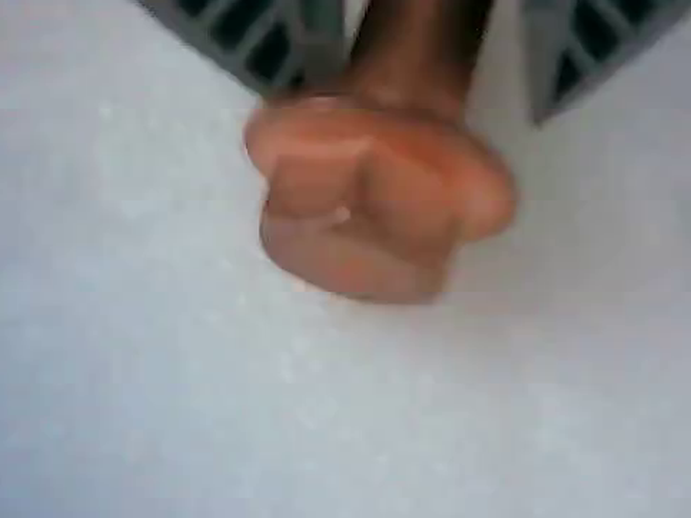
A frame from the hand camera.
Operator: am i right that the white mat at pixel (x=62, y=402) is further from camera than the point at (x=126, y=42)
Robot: yes
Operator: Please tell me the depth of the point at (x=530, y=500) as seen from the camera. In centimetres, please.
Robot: 14.1 centimetres
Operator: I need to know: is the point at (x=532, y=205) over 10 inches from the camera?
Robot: no
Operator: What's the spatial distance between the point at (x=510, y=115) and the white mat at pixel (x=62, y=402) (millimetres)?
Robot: 111 millimetres
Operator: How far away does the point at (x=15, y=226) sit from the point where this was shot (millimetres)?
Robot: 129 millimetres
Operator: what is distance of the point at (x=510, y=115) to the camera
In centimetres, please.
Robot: 12.0 centimetres
